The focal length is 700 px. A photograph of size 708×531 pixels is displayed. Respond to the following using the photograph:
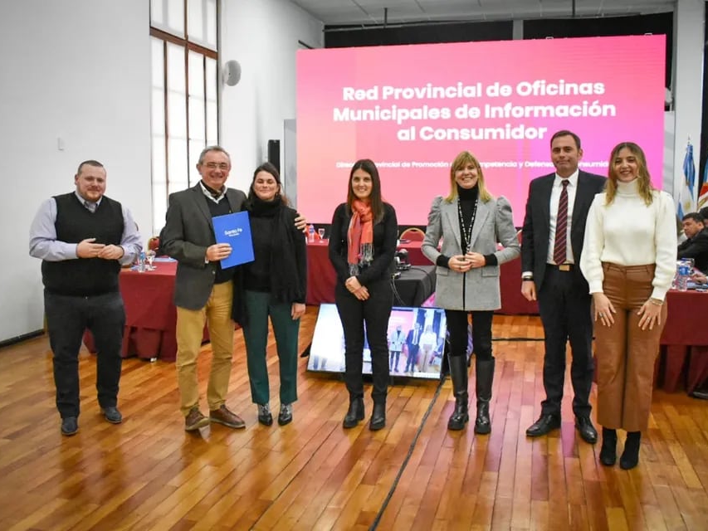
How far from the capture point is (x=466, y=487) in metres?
3.10

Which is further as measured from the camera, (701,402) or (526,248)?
(701,402)

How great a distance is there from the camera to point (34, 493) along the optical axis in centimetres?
306

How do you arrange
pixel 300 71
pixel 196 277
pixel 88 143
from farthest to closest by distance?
1. pixel 300 71
2. pixel 88 143
3. pixel 196 277

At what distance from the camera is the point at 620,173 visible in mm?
3086

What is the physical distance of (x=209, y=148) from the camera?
3.59m

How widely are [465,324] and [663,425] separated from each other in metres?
1.31

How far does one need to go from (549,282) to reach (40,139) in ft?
16.2

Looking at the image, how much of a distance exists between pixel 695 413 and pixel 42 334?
5.37 metres

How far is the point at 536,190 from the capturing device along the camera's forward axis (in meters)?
3.58

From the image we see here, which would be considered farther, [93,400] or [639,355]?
[93,400]

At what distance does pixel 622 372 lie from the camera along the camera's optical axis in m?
3.19

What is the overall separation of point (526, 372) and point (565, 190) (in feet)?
6.70

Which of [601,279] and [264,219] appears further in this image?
[264,219]

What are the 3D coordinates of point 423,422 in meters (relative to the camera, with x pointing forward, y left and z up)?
(4.00, -0.40, -0.90)

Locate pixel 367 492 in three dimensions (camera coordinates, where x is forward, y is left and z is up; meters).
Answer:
(3.06, -0.06, -0.99)

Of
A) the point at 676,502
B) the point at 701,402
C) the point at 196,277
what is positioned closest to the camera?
the point at 676,502

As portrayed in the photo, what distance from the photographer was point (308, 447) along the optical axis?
142 inches

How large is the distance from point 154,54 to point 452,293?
613cm

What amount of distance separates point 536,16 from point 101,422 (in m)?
11.4

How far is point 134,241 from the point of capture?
3.92 metres

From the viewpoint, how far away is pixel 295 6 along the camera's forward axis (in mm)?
12307

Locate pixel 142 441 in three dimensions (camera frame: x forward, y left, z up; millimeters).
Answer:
(3691, 1110, -925)
